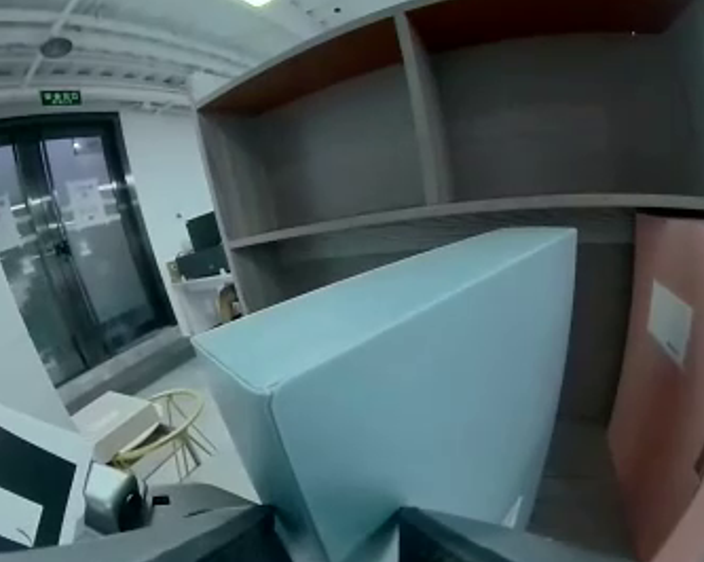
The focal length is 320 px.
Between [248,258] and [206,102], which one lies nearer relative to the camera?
[206,102]

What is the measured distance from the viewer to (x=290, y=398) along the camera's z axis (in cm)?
6.9

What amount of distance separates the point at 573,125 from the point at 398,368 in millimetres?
446

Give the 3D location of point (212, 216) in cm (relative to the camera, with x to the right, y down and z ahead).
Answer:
(-127.4, -62.9, 283.6)

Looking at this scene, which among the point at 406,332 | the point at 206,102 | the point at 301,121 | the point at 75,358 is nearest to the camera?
the point at 406,332

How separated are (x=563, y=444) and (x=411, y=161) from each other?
0.469 metres

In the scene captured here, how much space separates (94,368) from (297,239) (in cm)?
297.2

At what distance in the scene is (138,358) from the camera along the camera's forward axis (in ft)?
8.661

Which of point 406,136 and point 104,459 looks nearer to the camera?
point 406,136

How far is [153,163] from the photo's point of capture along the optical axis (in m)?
3.029

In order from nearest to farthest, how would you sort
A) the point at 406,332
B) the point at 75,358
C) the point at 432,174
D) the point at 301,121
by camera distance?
the point at 406,332 → the point at 432,174 → the point at 301,121 → the point at 75,358

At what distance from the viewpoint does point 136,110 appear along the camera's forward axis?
112.21 inches

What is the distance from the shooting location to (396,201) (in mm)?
487

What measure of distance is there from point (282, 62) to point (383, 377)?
421 mm

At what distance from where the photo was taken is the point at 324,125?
50.0 cm

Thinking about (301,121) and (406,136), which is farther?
(301,121)

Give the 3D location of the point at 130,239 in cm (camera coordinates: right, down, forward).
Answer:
(-218.7, -49.2, 282.0)

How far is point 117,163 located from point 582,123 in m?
3.653

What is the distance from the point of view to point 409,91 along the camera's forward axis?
0.431 metres

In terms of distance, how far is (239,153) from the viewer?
0.513m

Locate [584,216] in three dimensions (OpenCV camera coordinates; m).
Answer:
(0.294, -0.093, 0.365)

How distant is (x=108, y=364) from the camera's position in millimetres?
2420

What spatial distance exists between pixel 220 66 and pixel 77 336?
2840 millimetres
